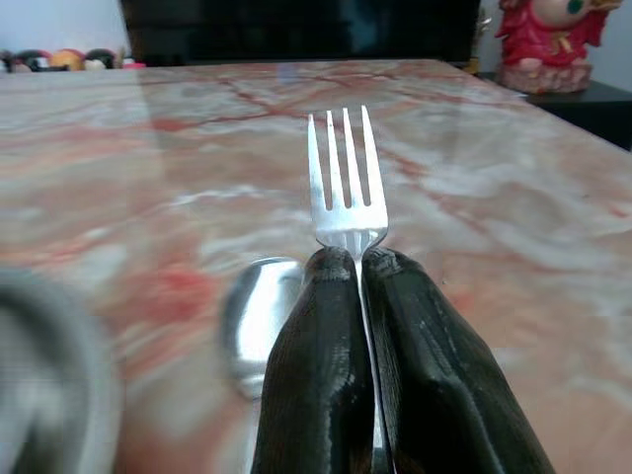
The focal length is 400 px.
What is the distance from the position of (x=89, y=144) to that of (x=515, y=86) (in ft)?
3.757

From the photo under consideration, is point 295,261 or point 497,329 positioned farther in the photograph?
point 295,261

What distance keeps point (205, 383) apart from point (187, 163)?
0.705ft

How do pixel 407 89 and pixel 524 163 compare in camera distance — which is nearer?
pixel 524 163

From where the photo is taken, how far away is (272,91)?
51.6 centimetres

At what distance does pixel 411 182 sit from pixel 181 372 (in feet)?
0.654

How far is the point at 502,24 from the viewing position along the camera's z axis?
1147mm

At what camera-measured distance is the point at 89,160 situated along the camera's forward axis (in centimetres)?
33.1

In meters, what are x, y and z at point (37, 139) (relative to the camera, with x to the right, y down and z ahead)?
(-0.268, -0.088, 0.384)

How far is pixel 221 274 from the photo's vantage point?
19.5 cm

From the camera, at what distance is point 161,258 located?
8.18 inches

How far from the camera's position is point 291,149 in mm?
335

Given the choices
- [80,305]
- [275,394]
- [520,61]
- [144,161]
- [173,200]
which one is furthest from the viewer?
[520,61]

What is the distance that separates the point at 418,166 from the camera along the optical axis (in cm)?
30.4

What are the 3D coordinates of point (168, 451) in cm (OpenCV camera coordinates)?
(-4.4, 6.8, 12.0)

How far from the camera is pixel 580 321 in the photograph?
0.165 metres

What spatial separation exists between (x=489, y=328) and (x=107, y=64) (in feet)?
4.597

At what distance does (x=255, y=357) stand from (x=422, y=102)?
41.0 centimetres

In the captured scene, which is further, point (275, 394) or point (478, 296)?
point (478, 296)

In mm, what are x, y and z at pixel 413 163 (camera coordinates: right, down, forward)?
(78, -52, 307)

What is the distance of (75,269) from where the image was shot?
7.98 inches

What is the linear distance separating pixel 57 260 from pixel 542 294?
24.3cm

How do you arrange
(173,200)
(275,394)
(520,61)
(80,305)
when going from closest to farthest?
(275,394), (80,305), (173,200), (520,61)
